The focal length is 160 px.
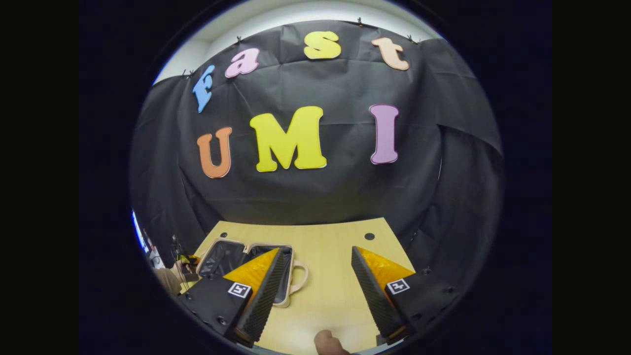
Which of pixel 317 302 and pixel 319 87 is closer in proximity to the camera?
pixel 317 302

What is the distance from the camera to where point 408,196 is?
0.82 metres

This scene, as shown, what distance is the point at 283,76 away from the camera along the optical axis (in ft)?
1.91

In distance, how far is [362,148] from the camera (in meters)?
0.70

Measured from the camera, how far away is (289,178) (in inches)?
30.94

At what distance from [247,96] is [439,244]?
160.5cm

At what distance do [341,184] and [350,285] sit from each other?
1.722 ft

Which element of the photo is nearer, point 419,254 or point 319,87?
point 319,87

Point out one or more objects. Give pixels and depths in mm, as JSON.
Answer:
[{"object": "suitcase", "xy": [224, 257], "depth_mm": 606}, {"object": "tabletop", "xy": [335, 286], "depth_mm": 522}]

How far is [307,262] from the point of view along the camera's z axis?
2.164 feet

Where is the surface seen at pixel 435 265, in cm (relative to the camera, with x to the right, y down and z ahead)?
(93.3, 63.7, 85.4)

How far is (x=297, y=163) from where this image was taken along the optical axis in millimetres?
755

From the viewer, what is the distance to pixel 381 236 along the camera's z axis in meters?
0.78

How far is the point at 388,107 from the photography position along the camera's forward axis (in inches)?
24.09

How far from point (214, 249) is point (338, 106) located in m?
0.98

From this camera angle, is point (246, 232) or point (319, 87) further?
point (246, 232)

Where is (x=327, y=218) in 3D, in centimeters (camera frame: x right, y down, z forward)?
(7.5, 16.4, 89.0)

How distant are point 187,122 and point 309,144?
872 mm
